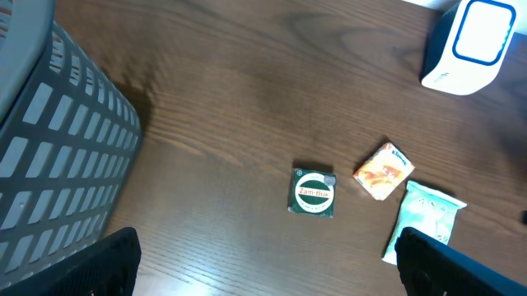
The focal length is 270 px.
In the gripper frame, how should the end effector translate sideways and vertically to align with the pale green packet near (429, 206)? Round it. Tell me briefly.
Go 10 inches to the right and 7 inches down.
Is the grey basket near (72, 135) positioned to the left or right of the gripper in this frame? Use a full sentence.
Relative to my fingers, the grey basket near (72, 135) is on my left.
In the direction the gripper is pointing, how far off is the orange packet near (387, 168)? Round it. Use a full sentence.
The remaining forward travel before the fingers are even with the orange packet near (387, 168) is 11 inches.
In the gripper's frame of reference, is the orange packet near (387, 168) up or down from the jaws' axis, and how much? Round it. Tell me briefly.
It's 5 inches down in the gripper's frame.
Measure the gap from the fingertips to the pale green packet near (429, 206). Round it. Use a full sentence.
The pale green packet near (429, 206) sits 15 inches from the gripper's fingertips.
